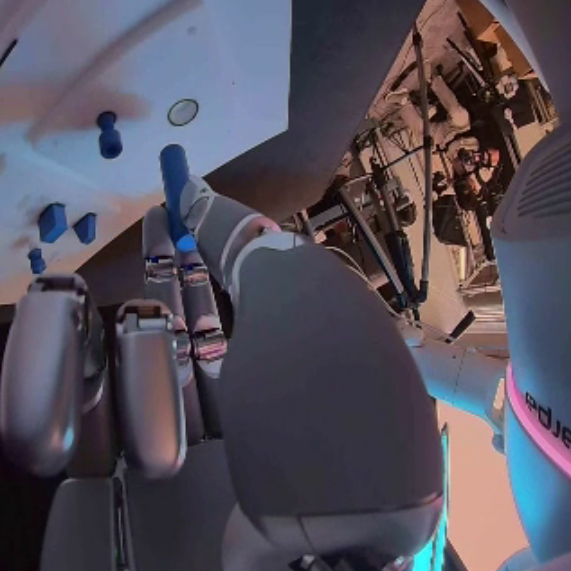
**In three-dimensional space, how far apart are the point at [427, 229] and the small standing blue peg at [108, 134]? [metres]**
0.715

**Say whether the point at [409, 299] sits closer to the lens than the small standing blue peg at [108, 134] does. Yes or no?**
no

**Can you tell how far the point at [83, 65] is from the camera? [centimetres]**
6.9

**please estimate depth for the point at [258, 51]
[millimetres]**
129

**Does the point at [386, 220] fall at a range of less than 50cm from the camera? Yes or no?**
no

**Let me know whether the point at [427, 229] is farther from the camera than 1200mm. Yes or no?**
no

